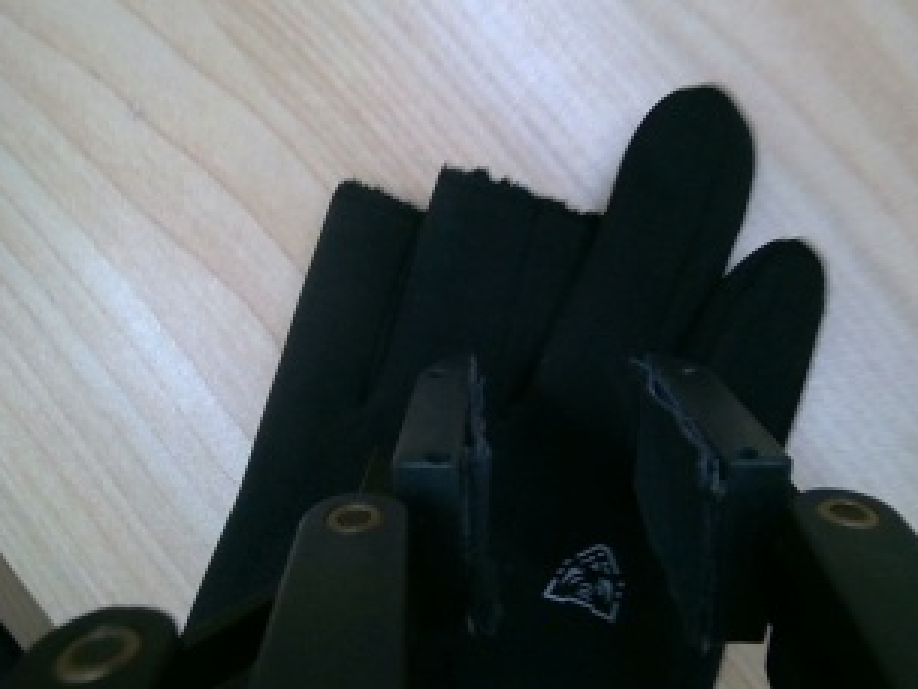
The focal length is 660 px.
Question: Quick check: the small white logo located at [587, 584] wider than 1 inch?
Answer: No

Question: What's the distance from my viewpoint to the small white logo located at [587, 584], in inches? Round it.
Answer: In camera coordinates, the small white logo located at [587, 584] has a depth of 5 inches.

